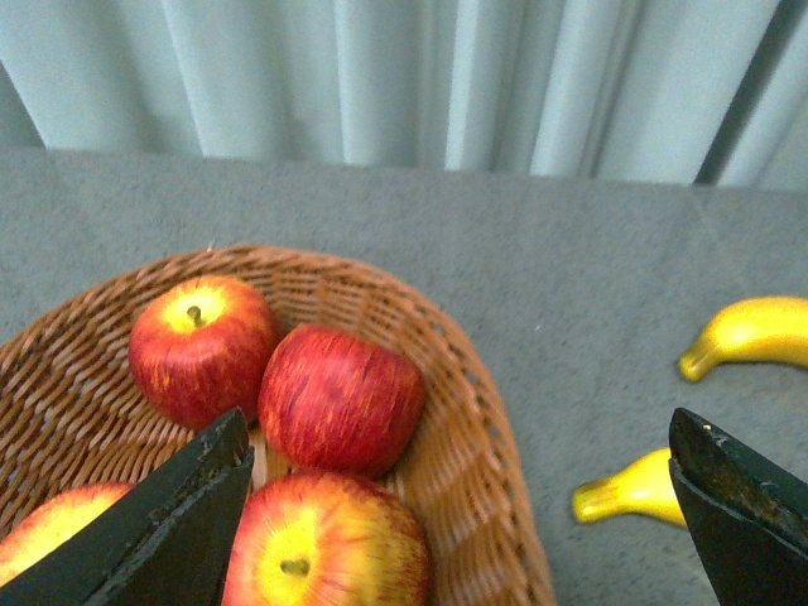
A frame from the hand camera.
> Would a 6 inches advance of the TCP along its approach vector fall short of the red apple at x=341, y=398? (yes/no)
no
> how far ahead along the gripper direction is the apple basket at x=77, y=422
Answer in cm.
10.9
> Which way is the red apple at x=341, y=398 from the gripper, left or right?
left
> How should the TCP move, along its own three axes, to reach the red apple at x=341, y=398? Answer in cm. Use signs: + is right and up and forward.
(-3.3, -5.6, 7.3)
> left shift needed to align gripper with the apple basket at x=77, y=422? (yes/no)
yes
